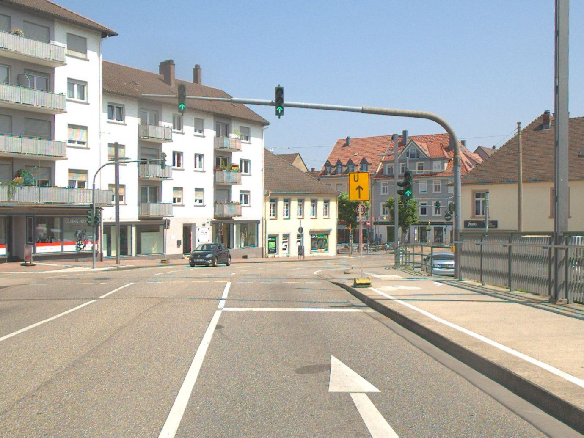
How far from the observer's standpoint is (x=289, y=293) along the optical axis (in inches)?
682

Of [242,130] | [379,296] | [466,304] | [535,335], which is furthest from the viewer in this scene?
[242,130]

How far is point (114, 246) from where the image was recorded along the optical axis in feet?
168

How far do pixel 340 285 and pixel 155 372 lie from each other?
12.9 meters

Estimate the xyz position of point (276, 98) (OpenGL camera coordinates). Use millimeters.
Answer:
(-489, 3613, -21579)

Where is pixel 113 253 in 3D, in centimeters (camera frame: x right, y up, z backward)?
(-1335, -246, -5108)

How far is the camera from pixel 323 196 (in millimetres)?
74449

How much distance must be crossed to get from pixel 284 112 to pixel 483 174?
39.1 meters

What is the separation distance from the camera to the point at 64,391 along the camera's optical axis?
21.3ft

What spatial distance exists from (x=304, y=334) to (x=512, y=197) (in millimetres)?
48220

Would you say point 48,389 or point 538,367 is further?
point 538,367

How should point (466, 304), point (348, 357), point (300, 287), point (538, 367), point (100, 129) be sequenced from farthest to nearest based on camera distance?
point (100, 129)
point (300, 287)
point (466, 304)
point (348, 357)
point (538, 367)

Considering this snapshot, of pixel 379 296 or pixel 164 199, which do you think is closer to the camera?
pixel 379 296

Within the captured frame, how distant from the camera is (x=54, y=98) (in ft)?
139

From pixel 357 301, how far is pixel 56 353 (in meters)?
8.48

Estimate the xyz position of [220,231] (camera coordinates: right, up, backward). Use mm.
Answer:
(-5894, -1011, -56311)

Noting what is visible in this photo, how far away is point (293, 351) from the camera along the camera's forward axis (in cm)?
896

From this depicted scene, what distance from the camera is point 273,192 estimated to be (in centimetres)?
6680

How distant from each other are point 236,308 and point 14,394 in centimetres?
774

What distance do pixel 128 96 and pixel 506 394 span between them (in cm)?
4689

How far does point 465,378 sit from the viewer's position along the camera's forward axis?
24.1ft

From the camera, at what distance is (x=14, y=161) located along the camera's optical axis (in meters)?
41.2

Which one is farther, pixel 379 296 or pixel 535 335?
pixel 379 296
